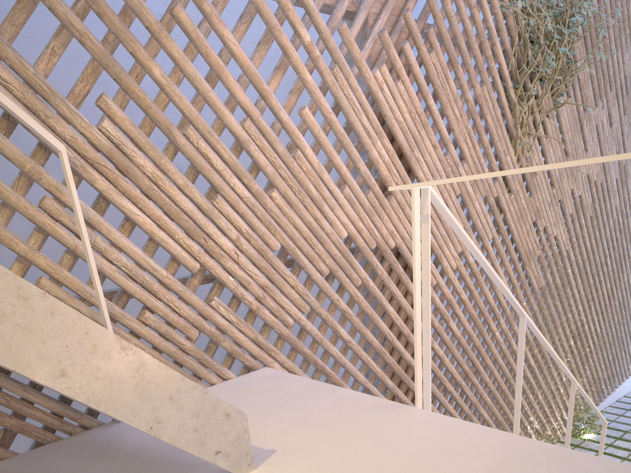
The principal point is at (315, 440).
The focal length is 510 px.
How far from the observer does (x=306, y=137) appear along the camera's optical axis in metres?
3.38

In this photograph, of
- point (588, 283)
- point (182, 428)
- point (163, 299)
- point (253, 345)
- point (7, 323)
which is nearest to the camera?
point (7, 323)

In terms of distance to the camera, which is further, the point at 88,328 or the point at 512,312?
the point at 512,312

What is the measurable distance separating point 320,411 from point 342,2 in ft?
4.64

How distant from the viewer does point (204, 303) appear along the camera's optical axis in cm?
147

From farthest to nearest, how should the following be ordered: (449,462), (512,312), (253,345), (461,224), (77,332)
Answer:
(512,312) > (461,224) > (253,345) > (449,462) > (77,332)

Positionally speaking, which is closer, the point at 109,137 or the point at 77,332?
the point at 77,332

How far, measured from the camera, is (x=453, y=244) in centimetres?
234

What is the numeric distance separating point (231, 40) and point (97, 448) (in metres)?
1.13

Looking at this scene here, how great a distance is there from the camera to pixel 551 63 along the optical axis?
2.40 metres

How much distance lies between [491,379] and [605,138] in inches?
73.0

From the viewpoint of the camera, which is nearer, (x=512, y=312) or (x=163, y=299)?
(x=163, y=299)

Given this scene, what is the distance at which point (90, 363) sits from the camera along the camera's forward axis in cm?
73

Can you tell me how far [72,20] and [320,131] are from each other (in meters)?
0.77

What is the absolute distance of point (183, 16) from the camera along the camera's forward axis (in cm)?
124

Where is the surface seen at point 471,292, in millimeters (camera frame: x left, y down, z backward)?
(-786, -748, -2561)

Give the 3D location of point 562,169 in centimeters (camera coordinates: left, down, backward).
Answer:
(-146, -160, -299)

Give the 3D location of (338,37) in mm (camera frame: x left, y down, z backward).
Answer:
(-152, -2651, -3339)

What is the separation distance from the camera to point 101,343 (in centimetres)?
73

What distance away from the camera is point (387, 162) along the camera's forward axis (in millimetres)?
1889

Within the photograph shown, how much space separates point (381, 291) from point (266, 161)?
0.81 m

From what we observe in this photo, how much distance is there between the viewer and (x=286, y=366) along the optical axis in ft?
5.75

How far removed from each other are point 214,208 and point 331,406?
0.67 m
